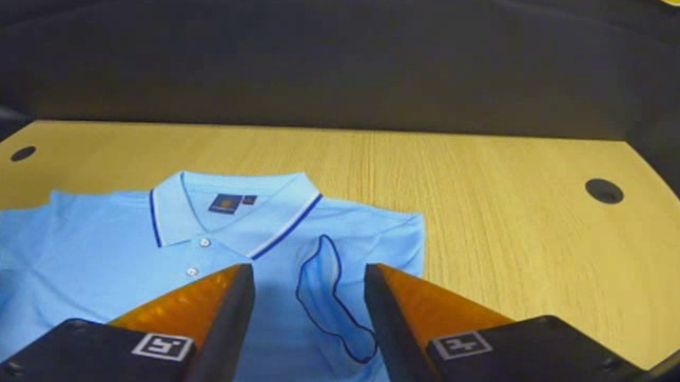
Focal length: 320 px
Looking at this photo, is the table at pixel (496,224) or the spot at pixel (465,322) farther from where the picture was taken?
The table at pixel (496,224)
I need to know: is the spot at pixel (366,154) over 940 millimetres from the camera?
Nope
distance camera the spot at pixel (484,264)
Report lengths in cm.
27.1 centimetres
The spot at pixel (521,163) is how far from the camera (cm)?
39.2 centimetres
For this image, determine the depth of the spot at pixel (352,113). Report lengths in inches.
16.4 inches
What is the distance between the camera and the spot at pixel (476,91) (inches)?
14.1 inches
